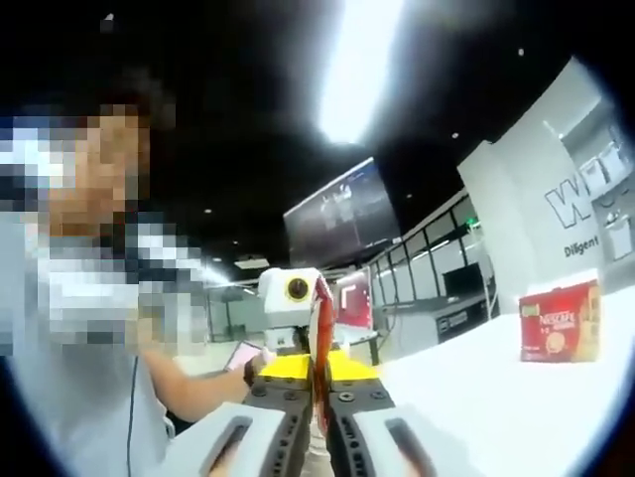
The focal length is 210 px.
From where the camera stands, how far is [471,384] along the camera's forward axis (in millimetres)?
321

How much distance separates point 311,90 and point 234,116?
0.719m

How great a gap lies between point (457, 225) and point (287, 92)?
3.538m

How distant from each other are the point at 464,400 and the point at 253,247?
417.1 centimetres

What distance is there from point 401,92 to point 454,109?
680mm

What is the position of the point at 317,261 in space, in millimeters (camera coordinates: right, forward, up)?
(-2, 947, -24)

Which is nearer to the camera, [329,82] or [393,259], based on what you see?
[329,82]

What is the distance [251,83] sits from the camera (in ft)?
3.962

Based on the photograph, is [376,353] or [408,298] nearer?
[376,353]

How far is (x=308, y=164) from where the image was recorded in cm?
226.6

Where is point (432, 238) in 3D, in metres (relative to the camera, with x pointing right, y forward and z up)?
(2.444, 4.053, 0.400)

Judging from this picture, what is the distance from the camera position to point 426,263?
428.7cm

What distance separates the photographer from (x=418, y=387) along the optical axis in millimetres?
416

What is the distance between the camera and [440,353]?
0.623 m

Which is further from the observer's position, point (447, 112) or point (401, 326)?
point (401, 326)

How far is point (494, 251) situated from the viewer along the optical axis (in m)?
1.919

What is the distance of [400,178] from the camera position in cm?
262.5
